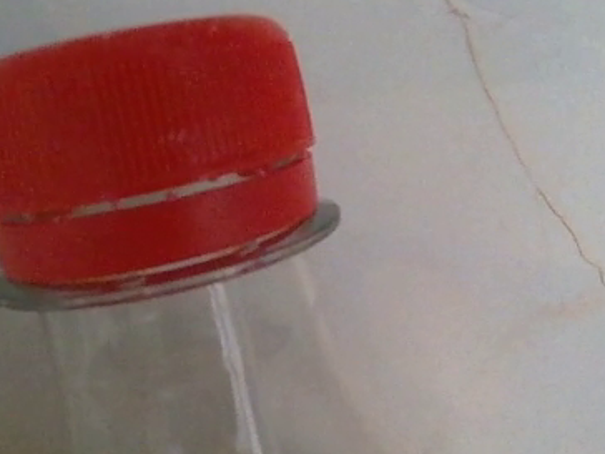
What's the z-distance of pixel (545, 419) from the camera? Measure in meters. Depth: 0.147 meters.
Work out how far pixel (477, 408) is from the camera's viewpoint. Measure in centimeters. 13.5 centimeters, roughly.
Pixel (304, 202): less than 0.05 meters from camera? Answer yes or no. no
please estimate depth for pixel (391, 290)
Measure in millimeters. The camera is 119 millimeters from pixel (391, 290).
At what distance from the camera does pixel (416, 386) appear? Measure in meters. Close to 0.125 meters.
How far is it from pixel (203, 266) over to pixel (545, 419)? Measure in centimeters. Around 11.0 centimeters.
